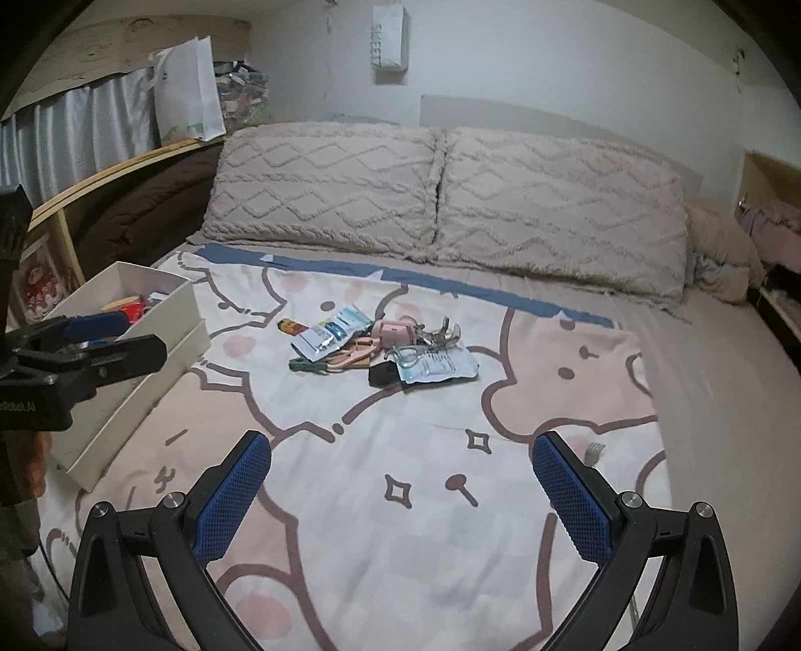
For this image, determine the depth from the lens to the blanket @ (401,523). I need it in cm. 23.5 centimetres, roughly.
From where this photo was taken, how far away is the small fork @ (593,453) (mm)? Maybe 275 millimetres.
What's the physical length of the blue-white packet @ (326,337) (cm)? It measures roughly 10.4 centimetres.
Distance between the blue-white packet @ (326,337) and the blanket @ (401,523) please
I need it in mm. approx 246 millimetres
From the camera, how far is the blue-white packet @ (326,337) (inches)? Around 15.4 inches.
